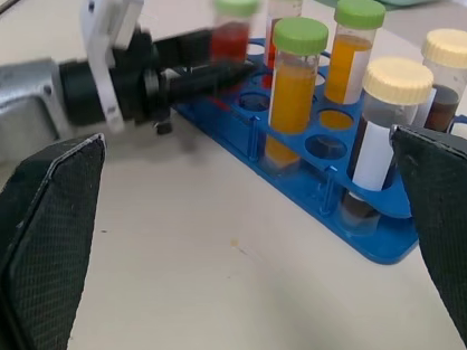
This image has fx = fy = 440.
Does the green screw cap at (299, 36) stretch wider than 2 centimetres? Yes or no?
yes
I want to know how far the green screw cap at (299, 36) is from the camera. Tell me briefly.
Around 27.2 centimetres.
